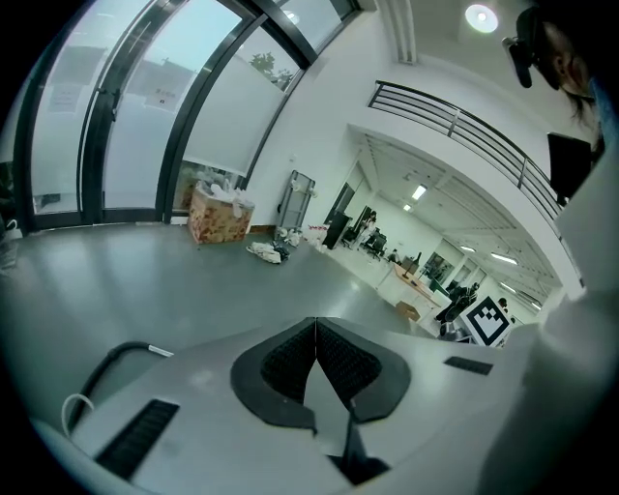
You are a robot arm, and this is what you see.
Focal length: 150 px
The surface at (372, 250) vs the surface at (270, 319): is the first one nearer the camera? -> no
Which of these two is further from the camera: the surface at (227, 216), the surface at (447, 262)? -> the surface at (447, 262)
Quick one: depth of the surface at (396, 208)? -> 21.5 ft
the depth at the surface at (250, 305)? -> 3.5 ft
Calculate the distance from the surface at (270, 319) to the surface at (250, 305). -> 0.6 ft
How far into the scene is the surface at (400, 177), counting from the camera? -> 13.1 ft
